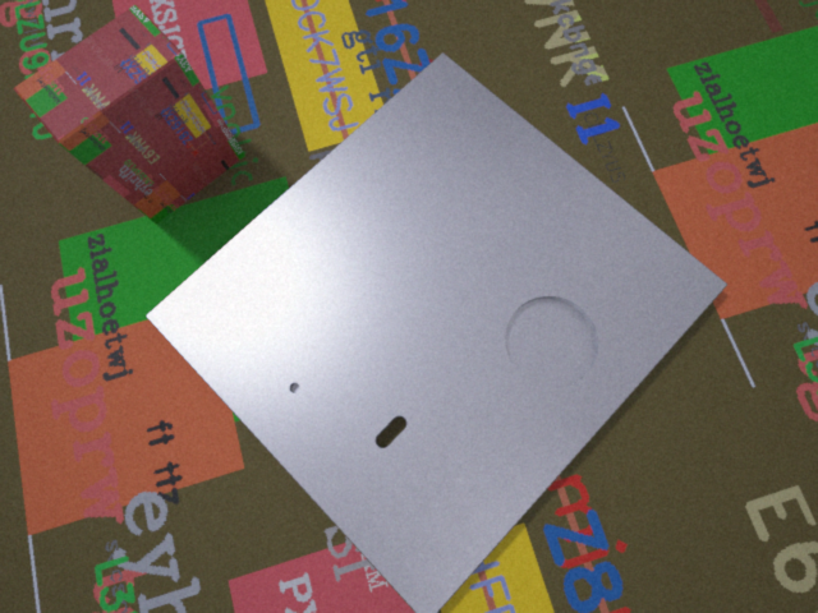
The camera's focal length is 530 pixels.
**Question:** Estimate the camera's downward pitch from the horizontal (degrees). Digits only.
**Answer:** 76

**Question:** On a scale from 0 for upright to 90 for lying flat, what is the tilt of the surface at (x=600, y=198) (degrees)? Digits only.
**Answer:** 90

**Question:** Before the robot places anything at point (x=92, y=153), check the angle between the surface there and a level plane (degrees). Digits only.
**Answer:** 90

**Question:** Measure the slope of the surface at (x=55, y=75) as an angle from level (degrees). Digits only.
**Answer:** 0

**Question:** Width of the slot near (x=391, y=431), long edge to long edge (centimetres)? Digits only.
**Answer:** 0.7

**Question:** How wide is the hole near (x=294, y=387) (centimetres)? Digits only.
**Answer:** 0.5

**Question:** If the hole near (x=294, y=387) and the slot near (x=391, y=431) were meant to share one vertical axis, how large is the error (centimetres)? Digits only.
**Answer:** 4.7

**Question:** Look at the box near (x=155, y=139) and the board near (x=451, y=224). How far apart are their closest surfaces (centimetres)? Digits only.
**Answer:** 3.5

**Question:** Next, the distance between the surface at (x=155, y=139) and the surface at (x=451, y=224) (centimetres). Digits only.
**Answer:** 13.4

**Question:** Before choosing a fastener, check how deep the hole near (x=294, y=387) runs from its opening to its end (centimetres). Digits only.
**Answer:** 0.5

